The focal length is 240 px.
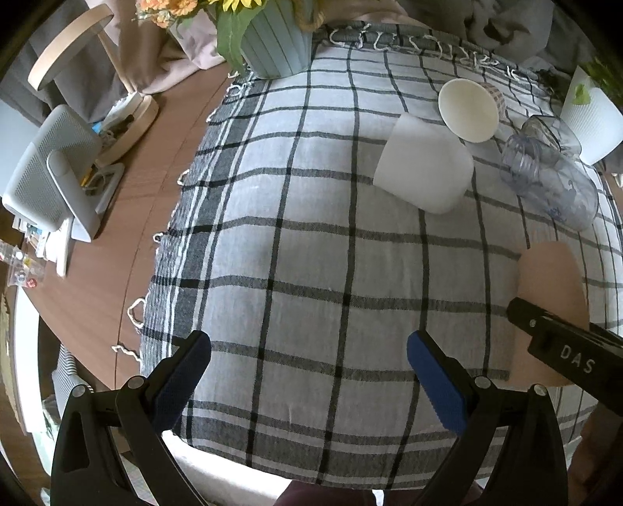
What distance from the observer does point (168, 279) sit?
8.02 inches

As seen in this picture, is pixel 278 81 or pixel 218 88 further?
pixel 218 88

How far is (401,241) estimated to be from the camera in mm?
180

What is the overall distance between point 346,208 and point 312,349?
0.379ft

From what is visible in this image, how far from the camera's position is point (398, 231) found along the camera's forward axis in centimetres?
18.3

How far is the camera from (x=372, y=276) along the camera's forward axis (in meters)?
0.18

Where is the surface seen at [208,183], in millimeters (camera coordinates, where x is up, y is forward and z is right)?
(86, 229, -106)

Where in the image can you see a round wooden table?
(116, 233)

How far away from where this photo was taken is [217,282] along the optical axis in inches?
7.64

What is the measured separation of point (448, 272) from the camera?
0.17 metres

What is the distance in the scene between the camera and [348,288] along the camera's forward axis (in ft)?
0.58

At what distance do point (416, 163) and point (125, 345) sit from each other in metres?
0.32

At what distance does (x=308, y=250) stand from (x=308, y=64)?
0.31 metres

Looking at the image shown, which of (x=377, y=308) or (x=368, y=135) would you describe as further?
(x=368, y=135)

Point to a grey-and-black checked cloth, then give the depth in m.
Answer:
(311, 272), 0.184 m

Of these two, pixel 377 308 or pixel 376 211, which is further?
pixel 376 211

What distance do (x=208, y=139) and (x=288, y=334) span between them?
25.1 cm

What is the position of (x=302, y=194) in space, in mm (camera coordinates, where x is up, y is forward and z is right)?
(61, 206, -6)

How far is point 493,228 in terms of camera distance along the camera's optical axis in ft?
0.55
